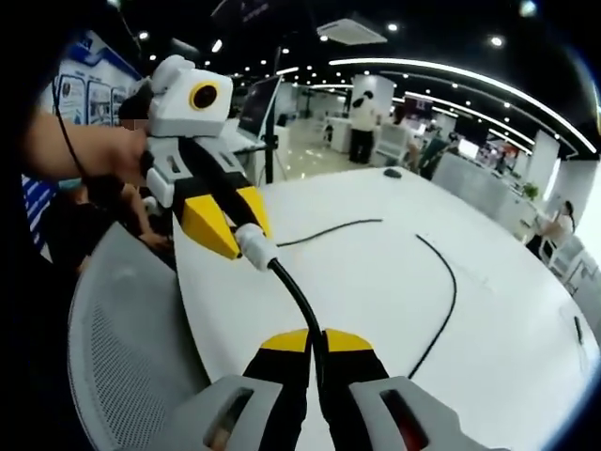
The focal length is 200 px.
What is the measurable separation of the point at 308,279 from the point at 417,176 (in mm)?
1009

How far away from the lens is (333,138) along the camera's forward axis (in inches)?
158.95

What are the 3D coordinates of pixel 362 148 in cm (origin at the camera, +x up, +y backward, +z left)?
(157.8, -336.9, -99.7)

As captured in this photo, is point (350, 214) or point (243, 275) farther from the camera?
point (350, 214)

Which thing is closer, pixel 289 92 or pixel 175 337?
pixel 175 337

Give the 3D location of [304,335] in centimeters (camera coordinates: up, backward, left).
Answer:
(-5.3, -9.3, 0.2)

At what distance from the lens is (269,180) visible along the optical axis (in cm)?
82.8

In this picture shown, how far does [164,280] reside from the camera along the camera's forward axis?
29.1 cm

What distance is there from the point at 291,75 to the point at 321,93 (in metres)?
1.162

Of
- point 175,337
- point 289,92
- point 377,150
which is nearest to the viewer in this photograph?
point 175,337

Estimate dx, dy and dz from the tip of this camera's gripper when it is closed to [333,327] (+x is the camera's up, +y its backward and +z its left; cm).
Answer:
(-8.4, -15.9, -3.4)

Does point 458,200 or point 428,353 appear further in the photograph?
point 458,200

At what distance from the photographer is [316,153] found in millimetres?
3910

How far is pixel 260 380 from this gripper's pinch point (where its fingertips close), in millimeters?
77

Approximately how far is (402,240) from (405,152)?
2.757 m

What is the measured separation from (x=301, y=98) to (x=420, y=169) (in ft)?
15.439

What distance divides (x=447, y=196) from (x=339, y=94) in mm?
5919

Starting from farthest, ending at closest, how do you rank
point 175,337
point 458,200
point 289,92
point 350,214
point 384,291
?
point 289,92
point 458,200
point 350,214
point 384,291
point 175,337

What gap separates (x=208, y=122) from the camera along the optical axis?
14.6cm

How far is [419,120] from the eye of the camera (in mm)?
2860

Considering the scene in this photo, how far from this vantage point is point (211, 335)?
246mm

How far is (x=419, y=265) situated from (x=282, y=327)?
1.094 feet

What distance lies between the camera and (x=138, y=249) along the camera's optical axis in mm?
249

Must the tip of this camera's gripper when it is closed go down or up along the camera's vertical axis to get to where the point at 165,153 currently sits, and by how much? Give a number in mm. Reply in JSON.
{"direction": "up", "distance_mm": 126}

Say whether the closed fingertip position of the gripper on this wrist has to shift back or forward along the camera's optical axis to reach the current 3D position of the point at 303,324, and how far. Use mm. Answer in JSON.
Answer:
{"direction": "forward", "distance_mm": 159}

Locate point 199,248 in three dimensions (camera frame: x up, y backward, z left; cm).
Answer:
(-3.3, -39.3, 24.4)

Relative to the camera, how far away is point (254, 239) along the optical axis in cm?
12.0
